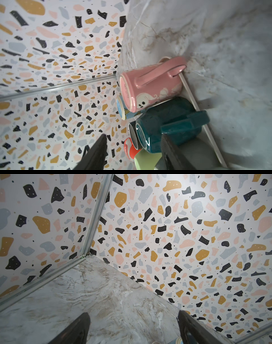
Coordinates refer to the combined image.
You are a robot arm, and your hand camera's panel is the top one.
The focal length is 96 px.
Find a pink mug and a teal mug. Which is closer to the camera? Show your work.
Pink mug: pixel (150, 87), depth ~ 18.0 cm
Teal mug: pixel (166, 125), depth ~ 15.8 cm
Comparison: 15.8 < 18.0
Answer: teal mug
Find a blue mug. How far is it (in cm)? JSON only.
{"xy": [123, 110], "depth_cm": 31.4}
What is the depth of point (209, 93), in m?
0.164
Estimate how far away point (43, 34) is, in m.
0.406
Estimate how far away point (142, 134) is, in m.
0.176
